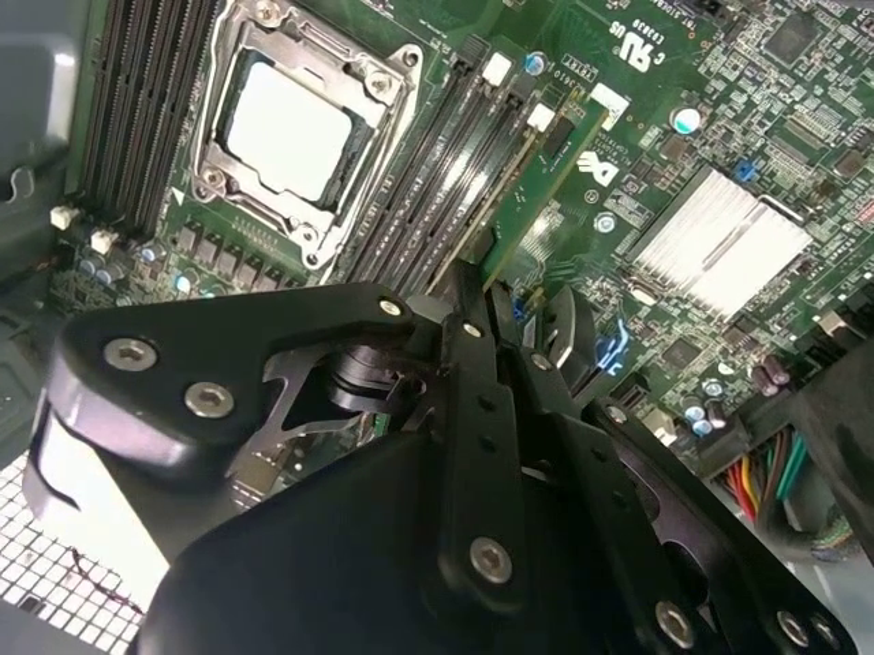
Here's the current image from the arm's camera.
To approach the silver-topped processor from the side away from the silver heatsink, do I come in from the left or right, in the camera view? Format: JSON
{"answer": "left"}
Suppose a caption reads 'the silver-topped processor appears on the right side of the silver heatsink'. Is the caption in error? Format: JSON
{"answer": "yes"}
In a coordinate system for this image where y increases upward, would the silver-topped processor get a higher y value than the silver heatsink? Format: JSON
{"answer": "yes"}
